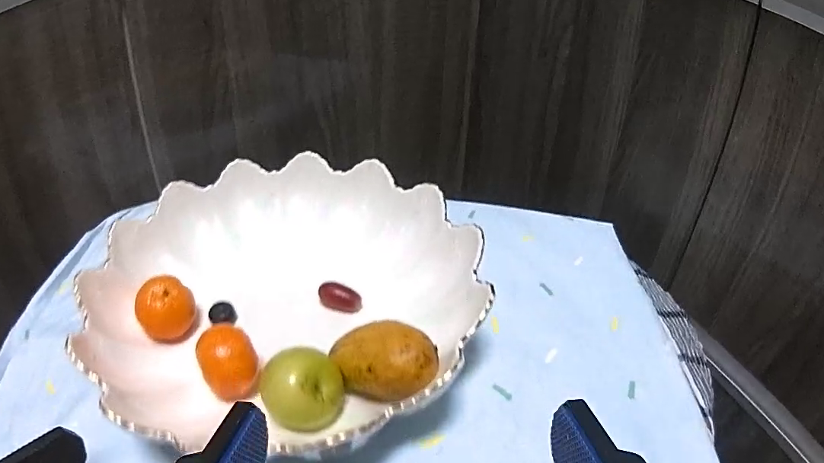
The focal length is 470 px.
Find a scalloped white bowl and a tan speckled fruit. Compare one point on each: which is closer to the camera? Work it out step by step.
Scalloped white bowl: pixel (255, 239), depth ≈ 38.1 cm
Tan speckled fruit: pixel (386, 359), depth ≈ 25.0 cm
Depths: 25.0 < 38.1
Closer: tan speckled fruit
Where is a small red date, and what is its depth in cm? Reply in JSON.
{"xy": [340, 297], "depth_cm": 33.1}
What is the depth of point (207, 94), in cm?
46.1
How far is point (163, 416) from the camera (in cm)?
24.4
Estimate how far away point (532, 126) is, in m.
0.541
